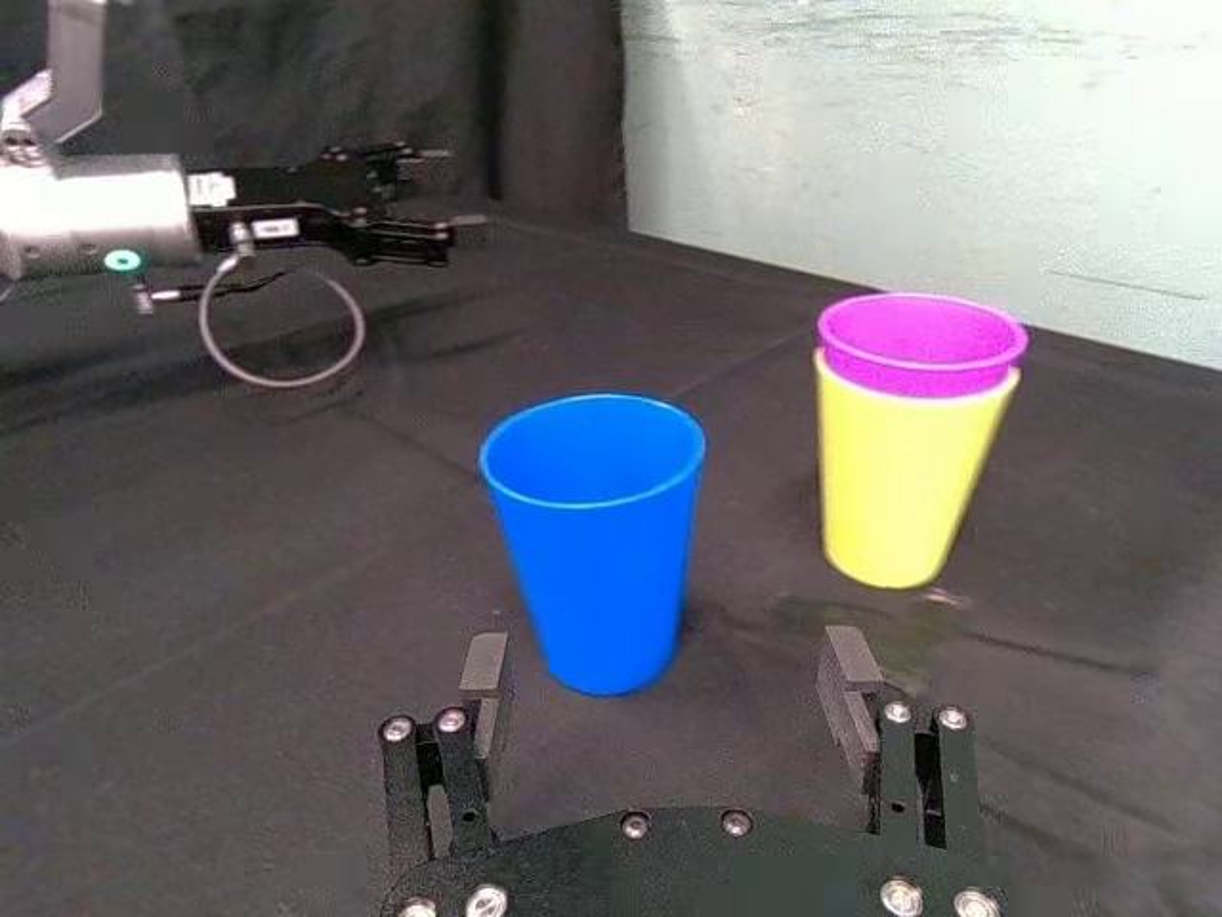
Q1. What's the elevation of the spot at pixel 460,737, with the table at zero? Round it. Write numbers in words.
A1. Eight centimetres.

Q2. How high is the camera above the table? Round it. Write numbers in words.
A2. Nineteen centimetres.

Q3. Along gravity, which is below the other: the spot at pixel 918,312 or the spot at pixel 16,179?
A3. The spot at pixel 918,312.

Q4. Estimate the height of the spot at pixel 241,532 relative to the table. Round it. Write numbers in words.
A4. Zero centimetres.

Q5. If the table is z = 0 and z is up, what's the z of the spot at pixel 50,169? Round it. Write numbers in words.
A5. Fourteen centimetres.

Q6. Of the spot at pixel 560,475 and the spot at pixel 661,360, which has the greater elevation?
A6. The spot at pixel 560,475.

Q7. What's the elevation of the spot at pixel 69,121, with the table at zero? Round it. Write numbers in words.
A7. Sixteen centimetres.

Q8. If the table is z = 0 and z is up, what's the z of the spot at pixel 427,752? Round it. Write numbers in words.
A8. Seven centimetres.

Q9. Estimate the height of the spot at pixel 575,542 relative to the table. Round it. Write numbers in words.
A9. Seven centimetres.

